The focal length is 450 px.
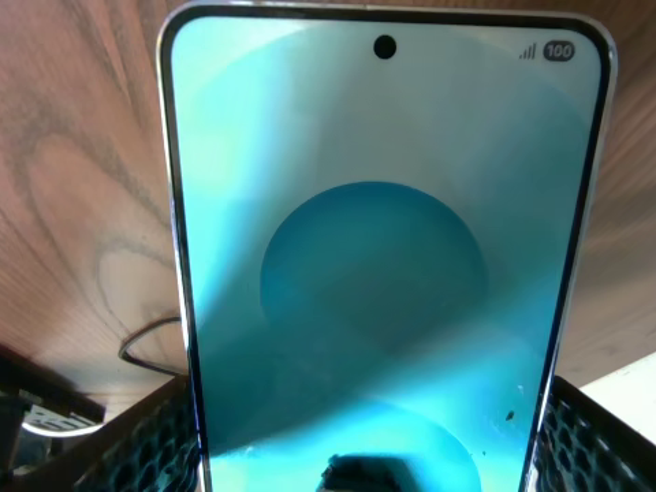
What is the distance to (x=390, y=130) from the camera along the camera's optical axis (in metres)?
0.070

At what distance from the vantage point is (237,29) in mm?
69

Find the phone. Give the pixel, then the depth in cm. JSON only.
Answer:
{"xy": [372, 275], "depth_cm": 7.9}

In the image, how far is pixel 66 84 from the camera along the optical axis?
0.575 ft

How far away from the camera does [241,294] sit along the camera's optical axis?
8.3cm

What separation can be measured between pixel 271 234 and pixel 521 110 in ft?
0.151

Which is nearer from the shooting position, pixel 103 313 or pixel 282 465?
pixel 282 465

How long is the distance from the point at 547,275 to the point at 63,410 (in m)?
0.600

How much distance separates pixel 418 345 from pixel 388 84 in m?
0.046

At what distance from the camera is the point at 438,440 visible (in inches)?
3.46

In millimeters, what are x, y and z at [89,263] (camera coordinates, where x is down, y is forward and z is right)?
(11, 293, -151)

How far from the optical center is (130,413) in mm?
72

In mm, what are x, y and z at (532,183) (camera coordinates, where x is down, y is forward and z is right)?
(-10, 70, 33)

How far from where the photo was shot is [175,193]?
7.9 centimetres

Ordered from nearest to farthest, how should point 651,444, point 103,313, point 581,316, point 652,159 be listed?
point 651,444, point 652,159, point 103,313, point 581,316

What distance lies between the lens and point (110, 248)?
0.277m

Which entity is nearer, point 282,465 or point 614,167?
point 282,465

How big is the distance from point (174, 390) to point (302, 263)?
0.032 metres
